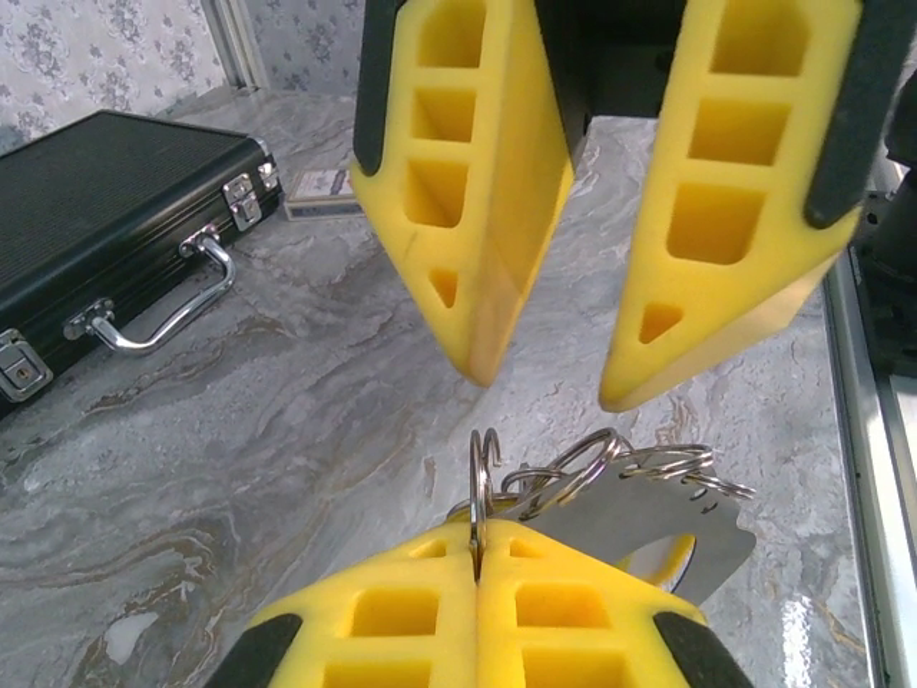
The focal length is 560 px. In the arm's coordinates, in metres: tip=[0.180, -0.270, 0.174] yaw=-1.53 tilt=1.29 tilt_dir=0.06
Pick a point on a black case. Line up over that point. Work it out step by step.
Black case: pixel (103, 197)
Spot straight below the gripper: below the picture
Error right in the picture ≈ -0.267 m
Error up in the picture ≈ 0.314 m
Picture right, in the arm's axes = (cos(yaw), sin(yaw)) = (cos(-1.53), sin(-1.53)) = (0.041, -0.999)
Picture up, in the arm's axes = (-sin(yaw), cos(yaw)) = (0.999, 0.041)
Move = error right × picture right + error up × picture up = -0.267 × (0.041, -0.999) + 0.314 × (0.999, 0.041) = (0.303, 0.280) m
Goal = tip + move = (0.180, -0.270) + (0.303, 0.280) = (0.483, 0.010) m
Length of the move = √(0.303² + 0.280²) = 0.413 m
Lined up before moving (within 0.02 m)? 0.413 ≥ 0.02, so no
